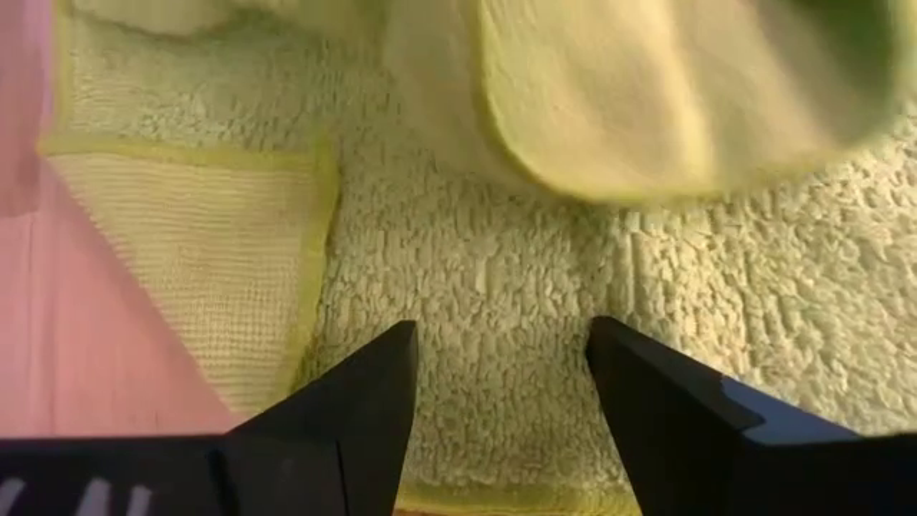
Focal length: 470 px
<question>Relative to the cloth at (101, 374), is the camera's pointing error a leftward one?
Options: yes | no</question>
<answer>no</answer>
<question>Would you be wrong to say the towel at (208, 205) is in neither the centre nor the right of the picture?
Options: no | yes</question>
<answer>no</answer>
